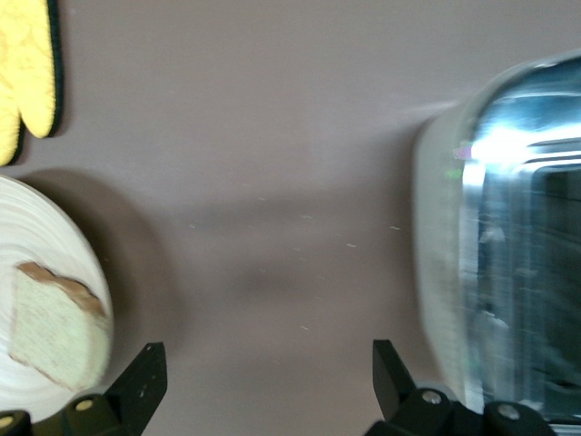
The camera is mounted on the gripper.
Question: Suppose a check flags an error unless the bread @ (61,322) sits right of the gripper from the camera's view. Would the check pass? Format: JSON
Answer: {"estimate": "no"}

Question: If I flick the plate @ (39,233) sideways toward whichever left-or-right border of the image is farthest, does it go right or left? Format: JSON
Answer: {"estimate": "right"}

